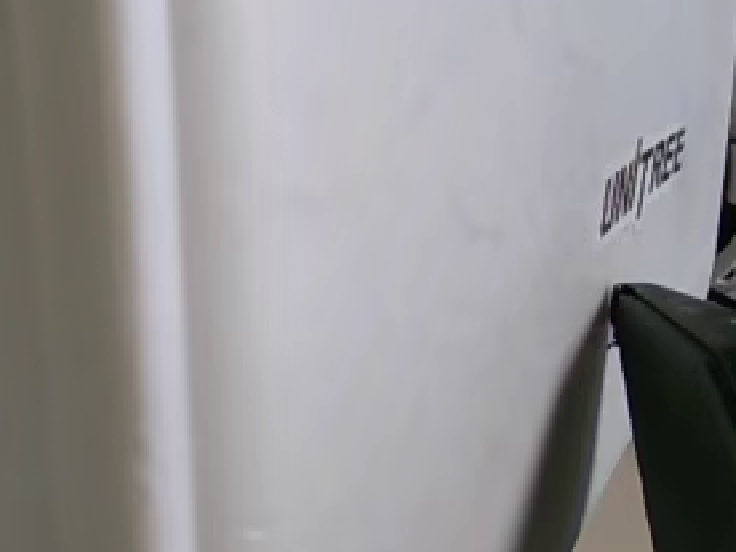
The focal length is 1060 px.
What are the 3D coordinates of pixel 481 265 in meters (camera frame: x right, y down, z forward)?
(0.010, -0.001, 0.099)

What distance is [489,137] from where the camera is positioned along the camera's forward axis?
0.10m

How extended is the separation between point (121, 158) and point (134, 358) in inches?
0.47

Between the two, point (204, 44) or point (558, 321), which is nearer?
point (204, 44)

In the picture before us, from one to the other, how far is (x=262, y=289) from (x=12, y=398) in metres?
0.02

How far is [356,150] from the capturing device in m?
0.07

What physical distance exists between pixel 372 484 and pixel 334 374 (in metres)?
0.01

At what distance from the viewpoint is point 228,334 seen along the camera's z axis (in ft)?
0.21

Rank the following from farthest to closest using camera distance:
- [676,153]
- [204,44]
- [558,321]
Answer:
[676,153] → [558,321] → [204,44]

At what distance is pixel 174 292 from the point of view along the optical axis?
0.06m

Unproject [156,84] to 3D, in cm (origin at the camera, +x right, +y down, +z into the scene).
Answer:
(-1.2, -1.1, 5.9)

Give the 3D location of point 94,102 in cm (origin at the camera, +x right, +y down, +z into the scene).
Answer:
(-1.5, -1.0, 5.9)

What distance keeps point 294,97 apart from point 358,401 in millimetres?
24

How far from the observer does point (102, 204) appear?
0.06 m

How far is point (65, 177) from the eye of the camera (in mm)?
60

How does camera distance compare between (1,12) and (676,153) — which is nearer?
(1,12)

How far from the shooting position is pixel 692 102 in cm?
19.2

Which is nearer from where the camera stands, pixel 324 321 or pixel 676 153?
pixel 324 321

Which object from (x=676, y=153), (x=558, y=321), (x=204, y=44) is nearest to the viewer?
(x=204, y=44)

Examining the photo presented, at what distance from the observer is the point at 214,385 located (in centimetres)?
6.4

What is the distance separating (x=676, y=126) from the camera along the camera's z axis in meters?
0.18

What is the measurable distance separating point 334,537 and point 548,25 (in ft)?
0.19
